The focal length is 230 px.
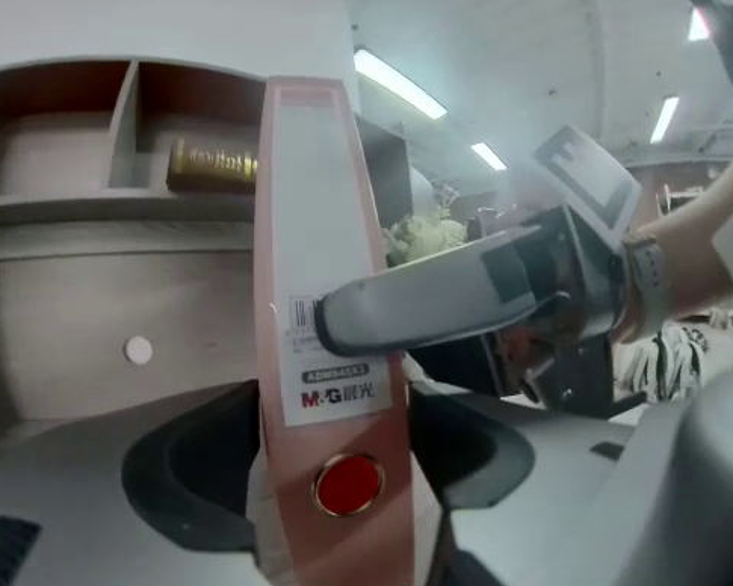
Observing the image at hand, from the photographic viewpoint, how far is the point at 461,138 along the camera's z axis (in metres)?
2.953

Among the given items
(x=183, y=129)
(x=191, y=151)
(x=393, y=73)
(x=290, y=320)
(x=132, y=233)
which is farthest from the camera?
(x=393, y=73)

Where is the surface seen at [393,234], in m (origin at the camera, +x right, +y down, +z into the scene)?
(0.051, -0.106, 0.409)

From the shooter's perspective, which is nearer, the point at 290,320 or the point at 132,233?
the point at 290,320

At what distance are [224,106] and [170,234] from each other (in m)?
0.253

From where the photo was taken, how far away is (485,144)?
2.678m

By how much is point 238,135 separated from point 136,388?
1.676 feet

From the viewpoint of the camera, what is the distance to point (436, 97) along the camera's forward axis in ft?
6.821

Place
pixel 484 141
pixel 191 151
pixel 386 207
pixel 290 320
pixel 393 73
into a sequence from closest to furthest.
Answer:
pixel 290 320
pixel 191 151
pixel 386 207
pixel 393 73
pixel 484 141

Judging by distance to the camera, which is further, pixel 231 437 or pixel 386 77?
pixel 386 77

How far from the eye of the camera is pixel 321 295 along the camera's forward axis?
0.088 meters

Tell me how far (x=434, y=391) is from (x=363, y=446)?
3.5 cm

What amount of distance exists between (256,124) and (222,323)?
0.405 m

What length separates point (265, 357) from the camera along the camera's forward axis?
0.259 feet

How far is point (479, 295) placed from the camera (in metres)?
0.075

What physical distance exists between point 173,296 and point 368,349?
384mm

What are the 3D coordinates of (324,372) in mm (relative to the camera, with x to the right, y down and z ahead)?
(-15, 30, 83)

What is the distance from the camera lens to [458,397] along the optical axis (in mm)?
73

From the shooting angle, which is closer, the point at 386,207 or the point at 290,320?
the point at 290,320

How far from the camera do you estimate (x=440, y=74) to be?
5.576 feet

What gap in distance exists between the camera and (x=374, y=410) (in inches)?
3.38

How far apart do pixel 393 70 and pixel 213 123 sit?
5.738 ft

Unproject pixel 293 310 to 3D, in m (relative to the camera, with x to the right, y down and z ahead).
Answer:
(-0.028, 0.007, 0.085)
